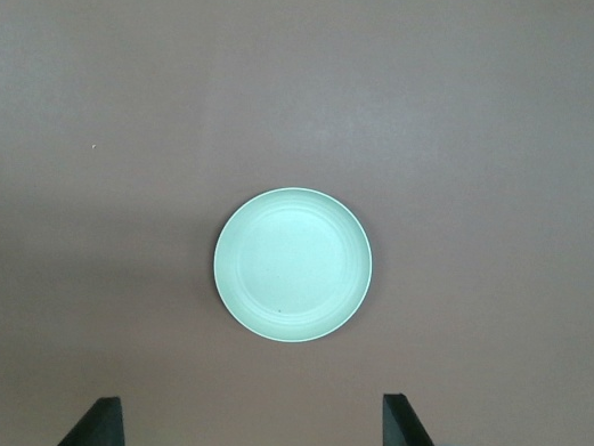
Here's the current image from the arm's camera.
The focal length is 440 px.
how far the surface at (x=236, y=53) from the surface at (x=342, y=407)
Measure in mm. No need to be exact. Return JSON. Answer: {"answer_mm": 551}
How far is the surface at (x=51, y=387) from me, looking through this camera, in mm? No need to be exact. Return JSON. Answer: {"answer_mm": 666}
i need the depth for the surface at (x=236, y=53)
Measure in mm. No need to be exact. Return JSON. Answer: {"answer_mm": 609}
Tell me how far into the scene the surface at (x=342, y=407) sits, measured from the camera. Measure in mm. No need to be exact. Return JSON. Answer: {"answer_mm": 684}
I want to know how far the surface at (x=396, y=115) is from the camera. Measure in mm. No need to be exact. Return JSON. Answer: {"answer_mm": 627}
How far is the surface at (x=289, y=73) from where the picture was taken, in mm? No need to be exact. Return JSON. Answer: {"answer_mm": 615}
